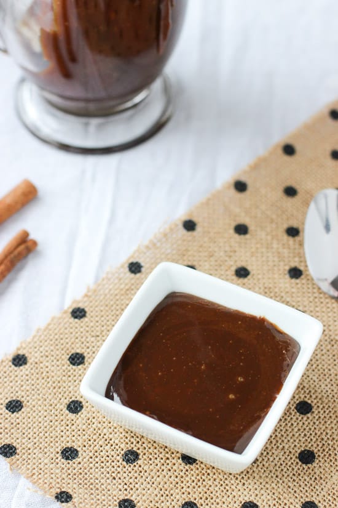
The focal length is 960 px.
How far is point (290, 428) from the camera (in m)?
0.408
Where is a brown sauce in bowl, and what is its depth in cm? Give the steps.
Location: (203, 370)
Edges: (118, 364), (286, 375)
Span in pixels = sqrt((286 - 118)**2 + (375 - 364)**2) = 168 px
Real span ~ 6.8 cm
Distance = focal length * real span / span in pixels = 960 * 6.8 / 168 = 38.9 cm
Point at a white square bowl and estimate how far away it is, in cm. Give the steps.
Location: (219, 295)
Edges: (82, 382), (320, 334)
Span in pixels = sqrt((320 - 82)**2 + (382 - 334)**2) = 243 px
Real span ~ 9.9 cm
Distance = focal length * real span / span in pixels = 960 * 9.9 / 243 = 39.1 cm
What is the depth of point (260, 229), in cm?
46.6
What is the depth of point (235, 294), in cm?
40.5
